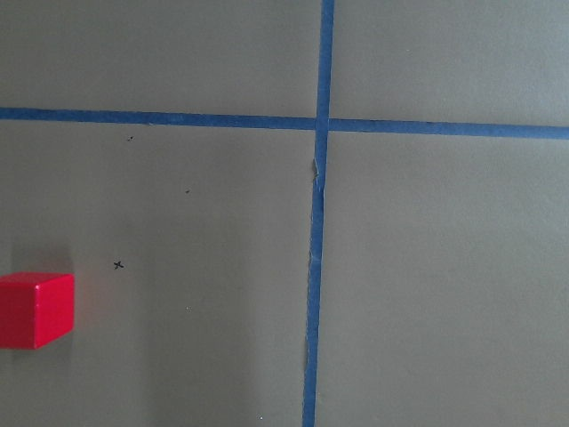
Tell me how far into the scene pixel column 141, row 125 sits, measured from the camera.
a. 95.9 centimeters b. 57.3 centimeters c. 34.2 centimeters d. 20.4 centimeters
c
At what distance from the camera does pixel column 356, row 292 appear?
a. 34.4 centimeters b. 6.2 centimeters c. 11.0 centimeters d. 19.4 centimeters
a
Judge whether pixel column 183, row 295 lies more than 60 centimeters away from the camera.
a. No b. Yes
a
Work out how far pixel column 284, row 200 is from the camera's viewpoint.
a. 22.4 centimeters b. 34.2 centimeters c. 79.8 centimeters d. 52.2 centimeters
b
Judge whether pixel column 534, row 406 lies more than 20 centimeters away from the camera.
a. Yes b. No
a
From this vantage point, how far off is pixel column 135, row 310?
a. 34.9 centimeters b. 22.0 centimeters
a
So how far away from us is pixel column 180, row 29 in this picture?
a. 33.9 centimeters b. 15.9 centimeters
a
